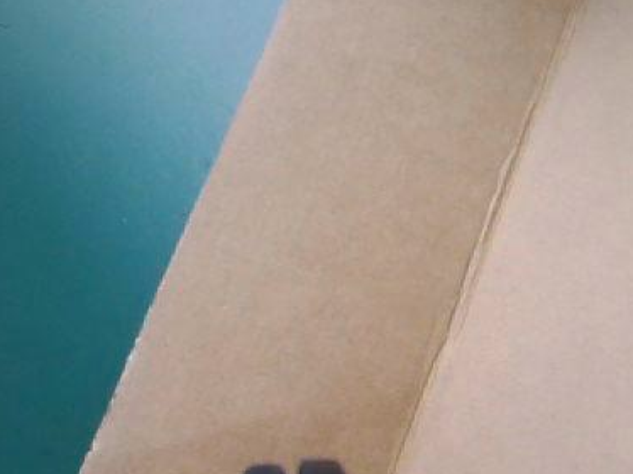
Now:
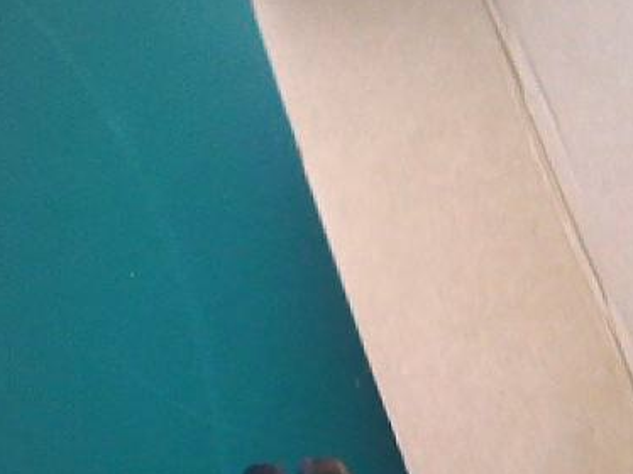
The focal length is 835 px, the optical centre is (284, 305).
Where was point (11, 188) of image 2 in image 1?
out of view
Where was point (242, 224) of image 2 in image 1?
out of view
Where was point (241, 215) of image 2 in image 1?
out of view
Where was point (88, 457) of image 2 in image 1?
out of view
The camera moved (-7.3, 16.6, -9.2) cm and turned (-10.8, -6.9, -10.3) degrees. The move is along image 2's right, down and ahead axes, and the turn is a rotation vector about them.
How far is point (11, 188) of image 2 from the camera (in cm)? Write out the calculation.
Same point in image 1: out of view, so can't triangulate
Depth by eye ≈ 50.6 cm
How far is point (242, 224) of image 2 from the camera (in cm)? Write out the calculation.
Same point in image 1: out of view, so can't triangulate
Depth by eye ≈ 43.3 cm
